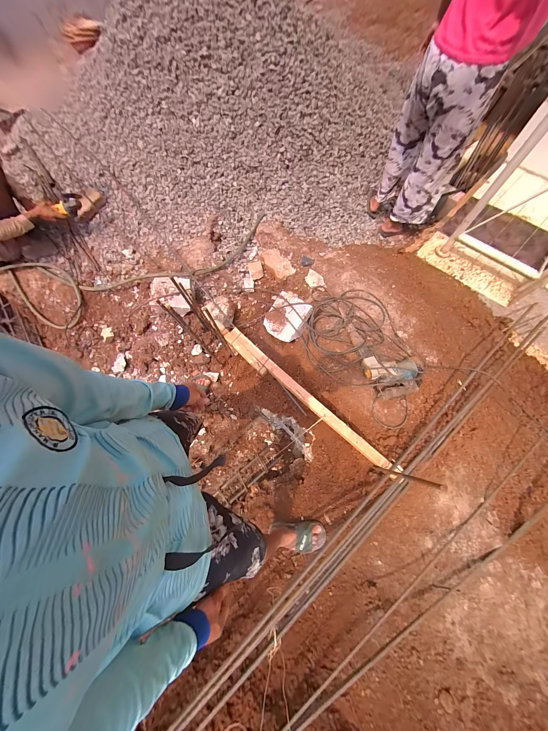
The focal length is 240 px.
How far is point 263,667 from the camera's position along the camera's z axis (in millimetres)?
780

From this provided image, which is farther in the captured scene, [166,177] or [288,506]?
[166,177]

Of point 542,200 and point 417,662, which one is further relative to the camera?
point 542,200

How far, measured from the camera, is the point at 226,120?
126.9 cm

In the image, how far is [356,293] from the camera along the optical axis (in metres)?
1.246

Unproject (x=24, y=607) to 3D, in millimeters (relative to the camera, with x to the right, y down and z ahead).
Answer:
(-163, 158, 154)

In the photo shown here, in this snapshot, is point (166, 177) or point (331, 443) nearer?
point (331, 443)

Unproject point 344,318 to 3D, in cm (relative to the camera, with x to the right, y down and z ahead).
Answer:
(36.1, -24.2, 120.5)

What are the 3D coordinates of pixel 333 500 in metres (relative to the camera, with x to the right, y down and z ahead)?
(0.256, 0.579, 1.012)

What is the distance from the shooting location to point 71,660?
0.168 metres

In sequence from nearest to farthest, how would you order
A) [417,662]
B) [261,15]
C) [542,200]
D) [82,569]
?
[82,569], [417,662], [261,15], [542,200]

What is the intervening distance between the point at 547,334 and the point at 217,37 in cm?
217.0

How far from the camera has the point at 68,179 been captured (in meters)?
1.392

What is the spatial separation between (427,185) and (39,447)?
180.9 centimetres

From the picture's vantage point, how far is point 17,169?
4.709 feet

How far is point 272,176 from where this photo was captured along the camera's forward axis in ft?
4.628

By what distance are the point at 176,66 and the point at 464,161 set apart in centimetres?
187.9

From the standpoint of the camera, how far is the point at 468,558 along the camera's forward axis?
0.832 meters

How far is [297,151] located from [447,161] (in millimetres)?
816

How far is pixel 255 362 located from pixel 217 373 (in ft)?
1.177

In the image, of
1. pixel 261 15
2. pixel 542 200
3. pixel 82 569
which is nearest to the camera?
pixel 82 569

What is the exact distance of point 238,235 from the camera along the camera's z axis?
1364 mm

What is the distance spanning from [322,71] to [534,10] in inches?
39.72
